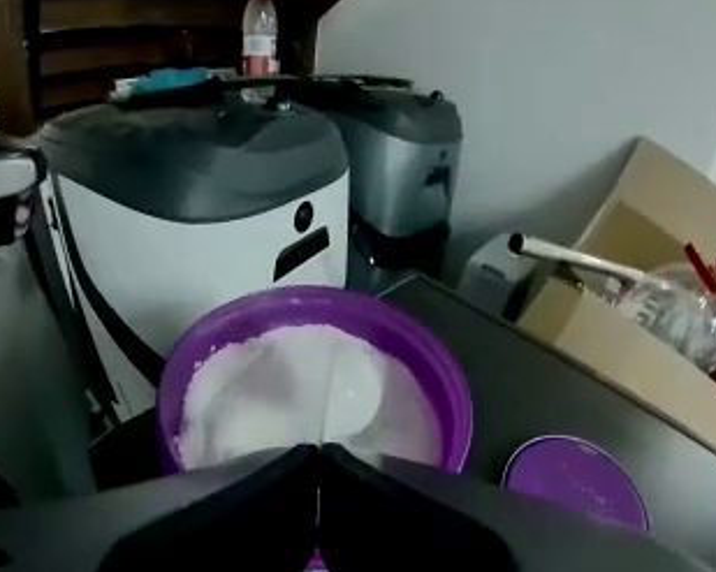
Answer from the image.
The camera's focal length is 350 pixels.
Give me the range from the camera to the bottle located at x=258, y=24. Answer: ~52.6 cm
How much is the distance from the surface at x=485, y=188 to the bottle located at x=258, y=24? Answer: ~108.1 cm
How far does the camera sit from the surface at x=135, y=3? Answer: ~93.3 cm
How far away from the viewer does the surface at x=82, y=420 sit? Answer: ~107.4 cm
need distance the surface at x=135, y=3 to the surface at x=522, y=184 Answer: ~161.6 cm
